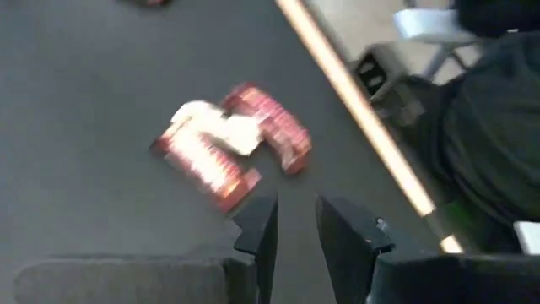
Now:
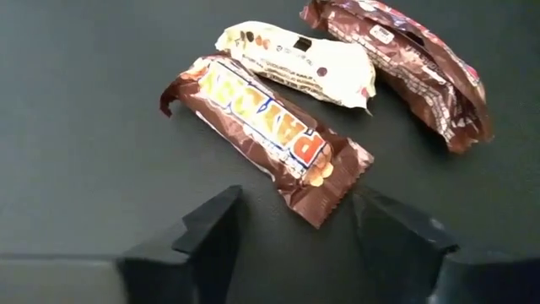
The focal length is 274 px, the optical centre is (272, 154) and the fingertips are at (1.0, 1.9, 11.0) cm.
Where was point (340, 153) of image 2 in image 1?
[245, 173]
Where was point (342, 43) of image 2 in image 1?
[245, 117]
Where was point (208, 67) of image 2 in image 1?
[176, 133]
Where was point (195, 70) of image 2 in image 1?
[169, 134]
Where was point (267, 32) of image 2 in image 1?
[205, 111]
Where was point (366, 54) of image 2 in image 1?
[254, 125]
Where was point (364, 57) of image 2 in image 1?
[253, 127]
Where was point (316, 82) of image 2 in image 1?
[229, 139]
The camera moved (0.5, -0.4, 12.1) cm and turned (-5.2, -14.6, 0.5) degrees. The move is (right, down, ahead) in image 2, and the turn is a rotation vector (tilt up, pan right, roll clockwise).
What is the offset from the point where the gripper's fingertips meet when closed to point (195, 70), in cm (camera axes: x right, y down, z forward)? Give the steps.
Same point in image 1: (169, 134)
Lens distortion: small
Without the rotation = (169, 134) rotated by (5.2, 14.6, -0.5) degrees = (242, 111)
Disparity in x = 242 - 195 = 47 px
Pixels from centre = 242 - 272 = -30 px
Depth = (focal length * move right - pixels from centre * move ahead) / disparity = (274 * 0.5 - (-30) * 12.1) / 47 = (137 - (-363)) / 47 = 500 / 47 = 10.6 cm
Right of the camera = (x - centre x) * depth / focal length = (195 - 272) * 10.6 / 274 = -3.0 cm
Down from the camera = (y - centre y) * depth / focal length = (70 - 154) * 10.6 / 274 = -3.2 cm
From the fingertips = (right, down, depth) - fingertips = (-3.0, -3.2, 10.6) - (1.0, 1.9, 11.0) = (-4.0, -5.1, -0.4) cm
Between the fingers? no
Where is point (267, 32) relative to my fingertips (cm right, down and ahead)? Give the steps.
Same point in image 1: (205, 111)
Lens distortion: small
Without the rotation = (205, 111) rotated by (5.2, 14.6, -0.5) degrees = (275, 87)
Disparity in y = 87 - 32 = 55 px
Pixels from centre = 87 - 154 = -67 px
Depth = (focal length * move down - pixels from centre * move ahead) / disparity = (274 * (-0.4) - (-67) * 12.1) / 55 = (-109.6 - (-810.7)) / 55 = 701.1 / 55 = 12.7 cm
Right of the camera = (x - centre x) * depth / focal length = (267 - 272) * 12.7 / 274 = -0.2 cm
Down from the camera = (y - centre y) * depth / focal length = (32 - 154) * 12.7 / 274 = -5.7 cm
From the fingertips = (right, down, depth) - fingertips = (-0.2, -5.7, 12.7) - (1.0, 1.9, 11.0) = (-1.2, -7.6, 1.7) cm
Between the fingers? no
